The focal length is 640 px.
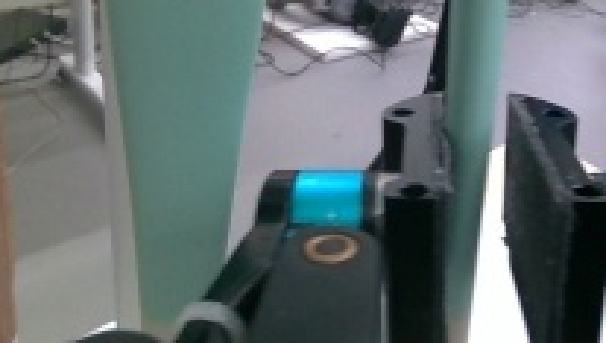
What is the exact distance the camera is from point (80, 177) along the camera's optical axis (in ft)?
5.526

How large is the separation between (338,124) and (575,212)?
1.939 m

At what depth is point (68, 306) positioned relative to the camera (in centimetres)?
134.6

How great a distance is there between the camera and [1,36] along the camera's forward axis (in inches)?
86.20

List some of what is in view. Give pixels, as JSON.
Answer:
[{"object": "broader teal handle", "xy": [188, 19]}]

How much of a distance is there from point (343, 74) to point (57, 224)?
1.129m

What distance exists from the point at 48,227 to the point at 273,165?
56.4 centimetres

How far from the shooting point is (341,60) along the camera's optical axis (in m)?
2.403

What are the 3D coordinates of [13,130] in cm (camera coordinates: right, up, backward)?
(-75.5, 11.5, -182.7)

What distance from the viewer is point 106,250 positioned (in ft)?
4.852

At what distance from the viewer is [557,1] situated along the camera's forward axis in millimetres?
3364

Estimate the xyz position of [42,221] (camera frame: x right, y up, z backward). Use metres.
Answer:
(-0.568, -0.106, -1.542)

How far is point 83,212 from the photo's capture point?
62.00 inches

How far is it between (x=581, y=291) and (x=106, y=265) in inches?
56.87

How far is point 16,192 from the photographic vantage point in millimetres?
1618
